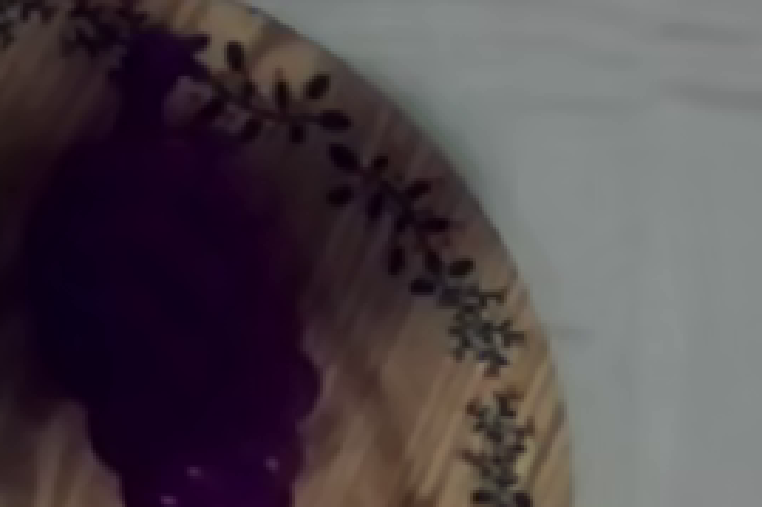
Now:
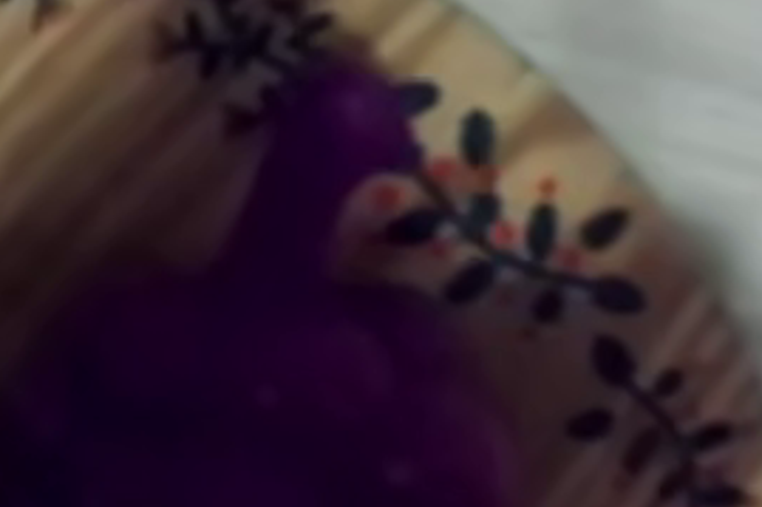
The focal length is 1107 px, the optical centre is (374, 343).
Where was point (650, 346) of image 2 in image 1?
[362, 145]
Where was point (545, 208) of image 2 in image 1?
[280, 83]
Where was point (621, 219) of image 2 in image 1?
[326, 79]
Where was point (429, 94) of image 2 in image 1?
[204, 40]
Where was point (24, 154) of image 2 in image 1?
[11, 114]
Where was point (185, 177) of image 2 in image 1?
[93, 108]
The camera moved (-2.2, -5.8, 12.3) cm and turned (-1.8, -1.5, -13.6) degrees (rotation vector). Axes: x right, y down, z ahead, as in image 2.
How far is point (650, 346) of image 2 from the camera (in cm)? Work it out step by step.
Match in image 1: (362, 145)
Lens distortion: small
Without the rotation = (362, 145) rotated by (1.8, 1.5, 13.6) degrees = (442, 115)
Parallax in y = 115 − 346 = -231 px
Pixels from centre = 115 − 343 = -228 px
Depth = (focal length × move down − pixels from centre × move ahead) ÷ parallax = (1107 × (-5.8) − (-228) × 12.3) ÷ (-231) = (-6420.6 − (-2804.4)) ÷ (-231) = -3616.2 ÷ (-231) = 15.7 cm
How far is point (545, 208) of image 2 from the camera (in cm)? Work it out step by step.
Match in image 1: (280, 83)
Lens distortion: small
Without the rotation = (280, 83) rotated by (1.8, 1.5, 13.6) degrees = (377, 35)
Parallax in y = 35 − 208 = -173 px
Pixels from centre = 35 − 343 = -308 px
Depth = (focal length × move down − pixels from centre × move ahead) ÷ parallax = (1107 × (-5.8) − (-308) × 12.3) ÷ (-173) = (-6420.6 − (-3788.4)) ÷ (-173) = -2632.2 ÷ (-173) = 15.2 cm
